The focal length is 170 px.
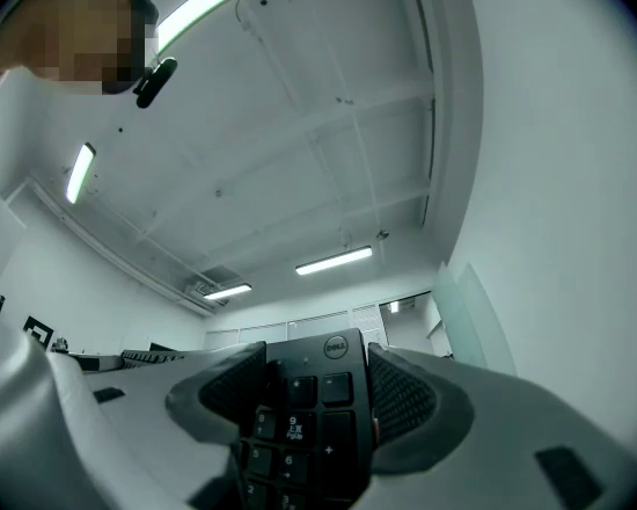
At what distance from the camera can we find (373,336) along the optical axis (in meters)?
2.454

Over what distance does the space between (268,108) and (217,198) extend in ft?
4.842

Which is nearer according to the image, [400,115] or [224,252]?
[400,115]

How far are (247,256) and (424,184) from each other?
3.521 m

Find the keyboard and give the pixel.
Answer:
(309, 422)

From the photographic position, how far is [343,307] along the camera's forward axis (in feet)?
9.476

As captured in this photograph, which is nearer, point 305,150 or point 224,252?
point 305,150

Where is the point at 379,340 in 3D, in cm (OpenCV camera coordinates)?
(91.7, 127.4, 239.1)

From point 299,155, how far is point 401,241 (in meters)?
2.401

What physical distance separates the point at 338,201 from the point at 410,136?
137.6cm

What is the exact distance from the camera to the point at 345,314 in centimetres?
281.2

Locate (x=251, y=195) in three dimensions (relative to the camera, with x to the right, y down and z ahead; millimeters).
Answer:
(-982, -888, 2419)

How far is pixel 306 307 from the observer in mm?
3126

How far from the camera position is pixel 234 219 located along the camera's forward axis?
8.985 ft

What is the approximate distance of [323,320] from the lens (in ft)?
9.452

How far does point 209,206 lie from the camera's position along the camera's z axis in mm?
2419

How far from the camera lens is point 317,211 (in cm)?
283.9

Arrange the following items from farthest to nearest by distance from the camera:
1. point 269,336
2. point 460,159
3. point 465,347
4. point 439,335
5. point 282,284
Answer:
1. point 282,284
2. point 269,336
3. point 439,335
4. point 465,347
5. point 460,159
